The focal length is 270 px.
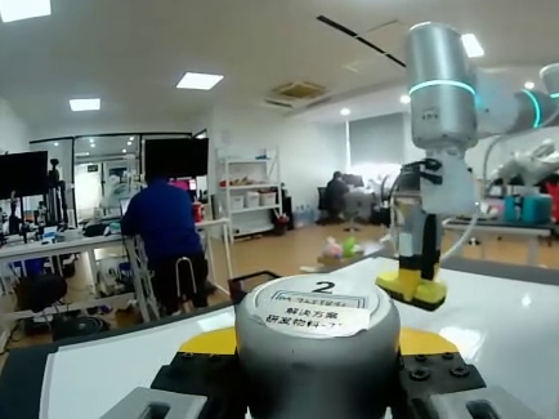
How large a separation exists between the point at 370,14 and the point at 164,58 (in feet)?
7.97

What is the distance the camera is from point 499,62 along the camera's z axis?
2365mm

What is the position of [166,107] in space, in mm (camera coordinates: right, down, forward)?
(-2246, -1940, 4729)

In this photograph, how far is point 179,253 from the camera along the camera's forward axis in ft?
5.19

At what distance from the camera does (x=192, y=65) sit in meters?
3.12

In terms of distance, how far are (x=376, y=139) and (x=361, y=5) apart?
12.657ft

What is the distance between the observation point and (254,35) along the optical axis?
8.316 feet

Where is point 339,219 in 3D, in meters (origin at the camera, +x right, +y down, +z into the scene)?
(1.289, 0.224, 5.792)

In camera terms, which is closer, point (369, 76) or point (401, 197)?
point (401, 197)

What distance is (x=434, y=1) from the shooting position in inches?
63.07

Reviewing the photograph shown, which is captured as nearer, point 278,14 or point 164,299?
point 164,299

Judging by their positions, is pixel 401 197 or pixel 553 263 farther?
pixel 553 263

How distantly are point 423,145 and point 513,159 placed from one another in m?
1.45

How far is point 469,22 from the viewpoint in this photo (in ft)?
5.75

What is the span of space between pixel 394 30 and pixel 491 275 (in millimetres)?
2784

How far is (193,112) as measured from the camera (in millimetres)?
5267

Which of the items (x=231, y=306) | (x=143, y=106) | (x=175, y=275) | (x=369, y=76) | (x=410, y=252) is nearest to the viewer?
(x=410, y=252)

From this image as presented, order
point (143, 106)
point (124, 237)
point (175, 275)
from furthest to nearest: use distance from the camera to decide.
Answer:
point (143, 106) → point (124, 237) → point (175, 275)

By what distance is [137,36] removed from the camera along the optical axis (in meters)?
2.19

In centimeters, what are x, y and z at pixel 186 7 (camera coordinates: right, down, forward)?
(-93.9, -181.5, 187.8)

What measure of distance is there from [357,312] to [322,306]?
11 mm

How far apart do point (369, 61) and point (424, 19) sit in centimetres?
121.0

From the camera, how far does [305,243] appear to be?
446.0cm
